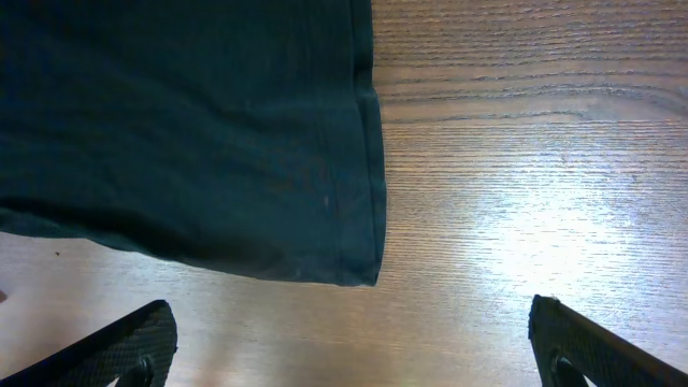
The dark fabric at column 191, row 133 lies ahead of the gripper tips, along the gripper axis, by 127mm.
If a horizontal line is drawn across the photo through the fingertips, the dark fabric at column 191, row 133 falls above it.
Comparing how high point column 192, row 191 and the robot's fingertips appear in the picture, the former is higher.
